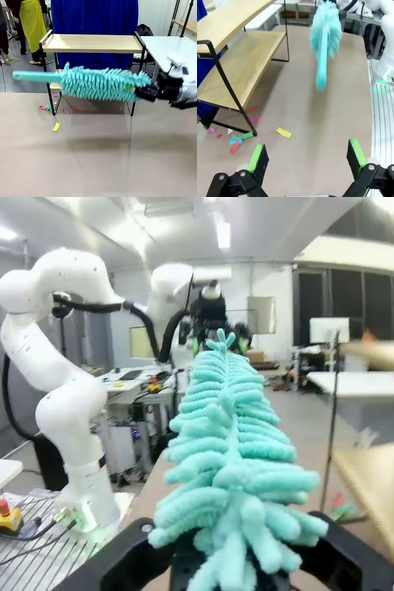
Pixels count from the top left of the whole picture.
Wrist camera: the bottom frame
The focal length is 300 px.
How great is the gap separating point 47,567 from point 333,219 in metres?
4.077

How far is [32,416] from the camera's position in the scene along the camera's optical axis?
4197 mm

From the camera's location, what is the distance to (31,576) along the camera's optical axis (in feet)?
1.777

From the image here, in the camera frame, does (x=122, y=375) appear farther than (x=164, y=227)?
No

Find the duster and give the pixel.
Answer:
[227,443]

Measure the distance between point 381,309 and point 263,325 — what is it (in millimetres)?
2942

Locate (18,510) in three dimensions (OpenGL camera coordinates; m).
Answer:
(-0.547, -0.344, -0.734)

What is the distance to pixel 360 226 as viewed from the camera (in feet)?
16.175

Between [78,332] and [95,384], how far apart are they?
4701 mm

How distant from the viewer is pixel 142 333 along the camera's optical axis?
3137mm

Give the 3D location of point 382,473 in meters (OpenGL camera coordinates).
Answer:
(0.279, -0.119, -0.373)

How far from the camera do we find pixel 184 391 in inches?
86.78

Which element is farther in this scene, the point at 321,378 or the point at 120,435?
the point at 120,435

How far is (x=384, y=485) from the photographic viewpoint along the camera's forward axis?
1.122ft

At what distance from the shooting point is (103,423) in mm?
2284

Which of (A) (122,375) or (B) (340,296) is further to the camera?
(B) (340,296)

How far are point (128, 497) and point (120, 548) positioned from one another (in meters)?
0.880

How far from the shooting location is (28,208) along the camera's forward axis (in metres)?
2.298
